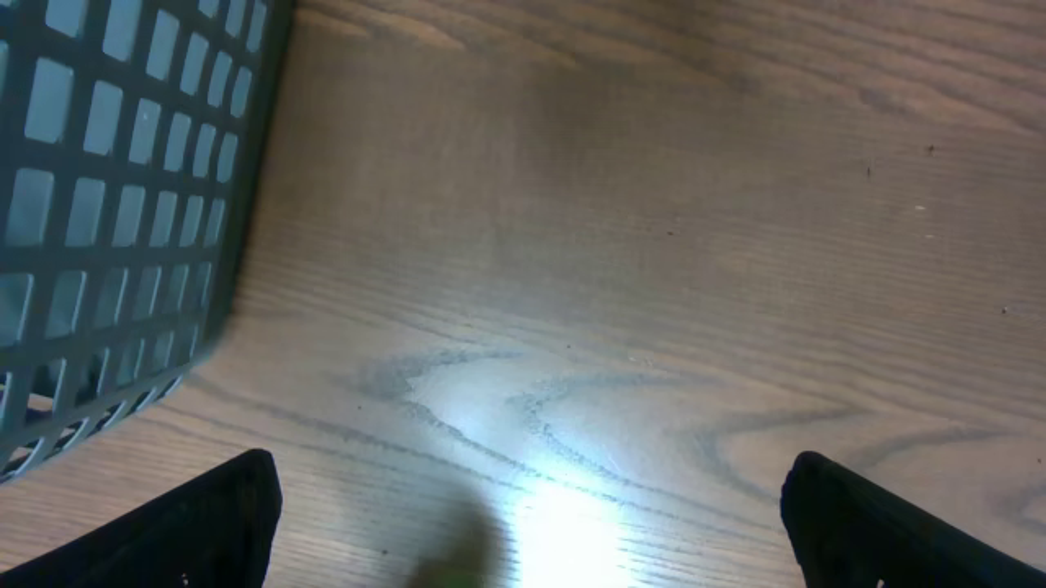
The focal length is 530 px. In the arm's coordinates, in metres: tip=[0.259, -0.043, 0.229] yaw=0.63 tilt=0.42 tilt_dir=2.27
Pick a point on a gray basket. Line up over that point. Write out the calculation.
Gray basket: at (139, 75)
Where the gripper would land: (537, 333)
Gap right in the image ~ -0.159 m
Gap up in the image ~ 0.116 m
Image right, in the arm's axes = (cos(yaw), sin(yaw)) = (cos(0.63), sin(0.63)) = (0.808, 0.589)
Image up, in the arm's axes = (-sin(yaw), cos(yaw)) = (-0.589, 0.808)
Move = gap right * image right + gap up * image up = -0.159 * (0.808, 0.589) + 0.116 * (-0.589, 0.808) = (-0.197, 0.000) m
New position = tip + move = (0.259, -0.043) + (-0.197, 0.000) = (0.062, -0.043) m
Length of the move = sqrt((-0.197)**2 + 0.000**2) = 0.197 m
Already lined up (within 0.02 m)? 0.197 >= 0.02, so no
